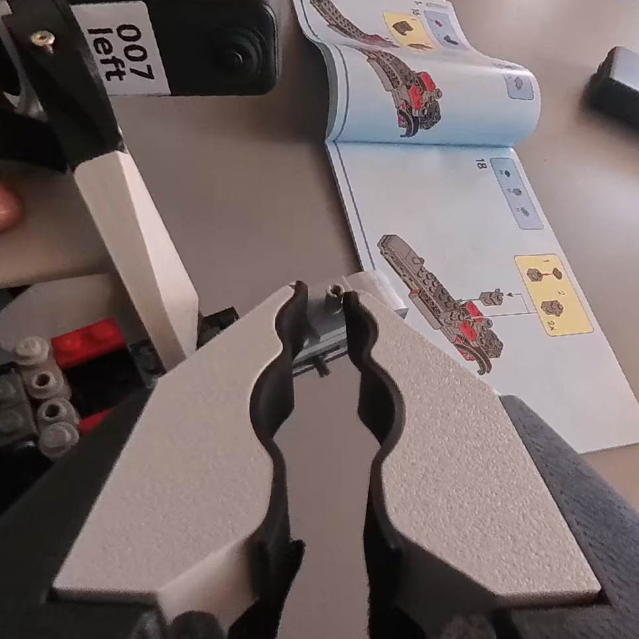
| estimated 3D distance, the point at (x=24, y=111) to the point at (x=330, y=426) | 6.3 inches. |
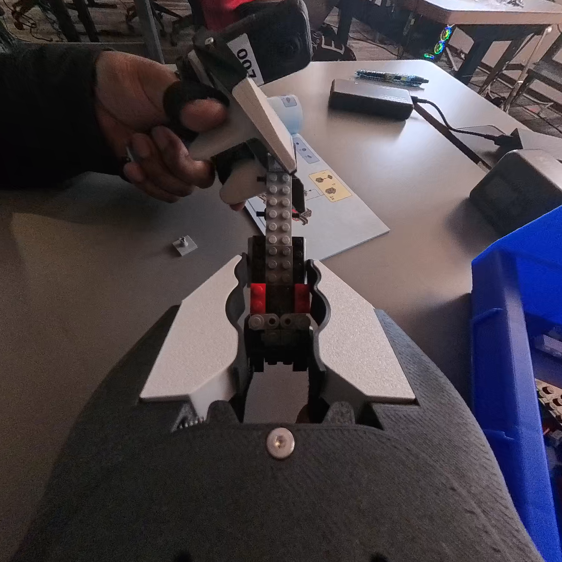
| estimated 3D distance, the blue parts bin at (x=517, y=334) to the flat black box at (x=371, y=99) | 15.0 inches. |
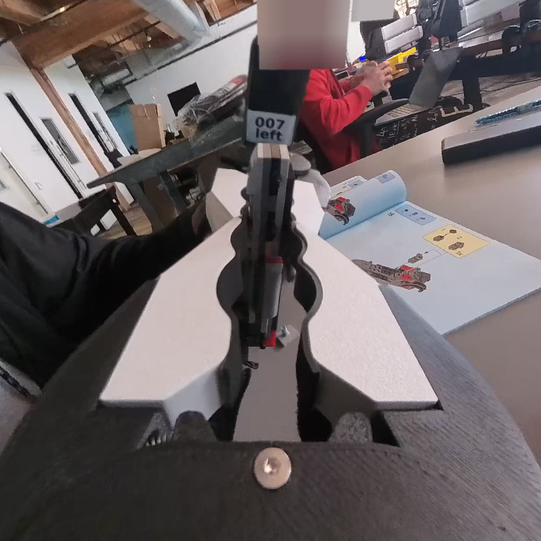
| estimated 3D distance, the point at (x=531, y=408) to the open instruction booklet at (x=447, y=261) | 5.2 inches. |
